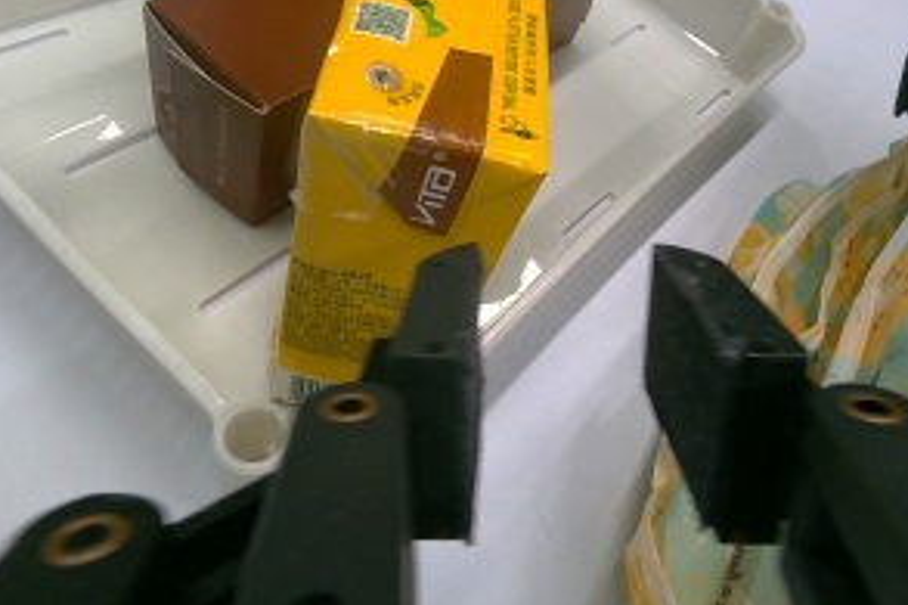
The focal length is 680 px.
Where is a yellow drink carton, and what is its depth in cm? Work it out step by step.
Position in the image: (423, 153)
Edges: (303, 149), (518, 219)
Size in pixels = √((518 - 303)² + (219 - 149)²) = 226 px
Physical size ≈ 3.8 cm
Distance = focal length · physical size / size in pixels = 680 · 3.8 / 226 = 11.4 cm
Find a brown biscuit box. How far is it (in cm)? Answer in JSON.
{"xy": [240, 29], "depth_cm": 18.0}
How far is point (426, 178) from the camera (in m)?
0.113
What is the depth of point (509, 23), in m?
0.131
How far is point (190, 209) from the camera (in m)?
0.212
